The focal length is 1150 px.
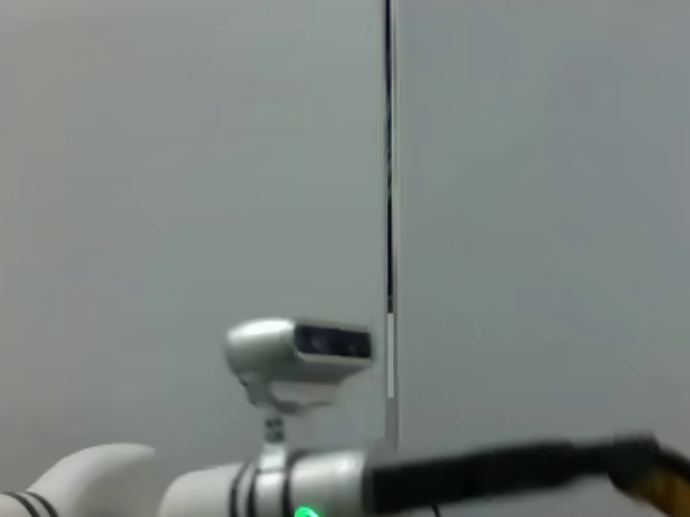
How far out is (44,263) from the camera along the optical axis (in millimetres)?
797

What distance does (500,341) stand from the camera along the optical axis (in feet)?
2.64

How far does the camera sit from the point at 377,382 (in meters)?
0.80

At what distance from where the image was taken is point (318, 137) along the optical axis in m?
0.82

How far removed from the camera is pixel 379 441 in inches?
31.14

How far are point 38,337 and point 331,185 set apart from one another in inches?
8.73

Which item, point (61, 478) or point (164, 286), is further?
point (164, 286)

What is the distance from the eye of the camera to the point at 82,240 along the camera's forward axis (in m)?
0.80

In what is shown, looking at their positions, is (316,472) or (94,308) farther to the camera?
(94,308)

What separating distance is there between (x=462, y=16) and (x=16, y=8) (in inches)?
12.05

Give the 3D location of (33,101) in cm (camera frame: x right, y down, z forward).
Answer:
(-20.9, -10.5, 81.0)

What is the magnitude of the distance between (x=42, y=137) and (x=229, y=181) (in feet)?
0.41

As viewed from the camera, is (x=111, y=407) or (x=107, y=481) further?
(x=111, y=407)

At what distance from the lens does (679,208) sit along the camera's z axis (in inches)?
32.66

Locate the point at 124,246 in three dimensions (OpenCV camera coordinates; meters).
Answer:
(-0.149, -0.008, 0.802)

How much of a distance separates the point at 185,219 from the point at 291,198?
7.4 centimetres

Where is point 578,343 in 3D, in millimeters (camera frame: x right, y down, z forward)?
(167, 60, 809)

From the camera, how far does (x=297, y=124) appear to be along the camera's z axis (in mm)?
820

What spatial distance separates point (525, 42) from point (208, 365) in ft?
1.06

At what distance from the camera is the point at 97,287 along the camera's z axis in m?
0.80

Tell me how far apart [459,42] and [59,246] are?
0.31 m
